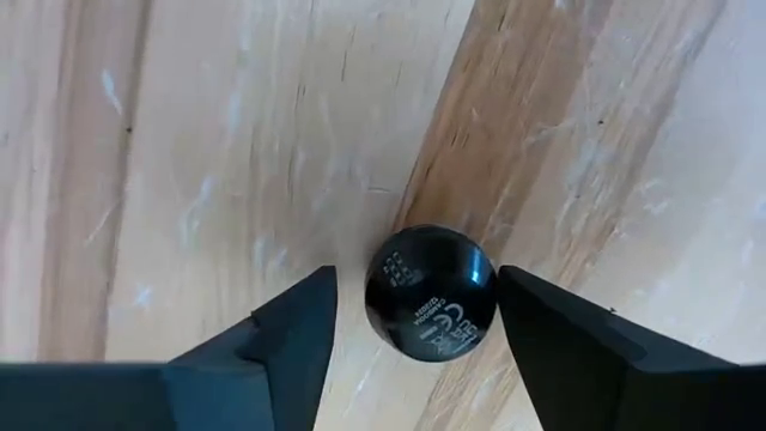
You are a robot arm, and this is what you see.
Input: What's the distance between the gripper's fingertips and the black cap? Answer in a sentence.
Output: Measured at the fingertips, my distance to the black cap is 0.6 inches.
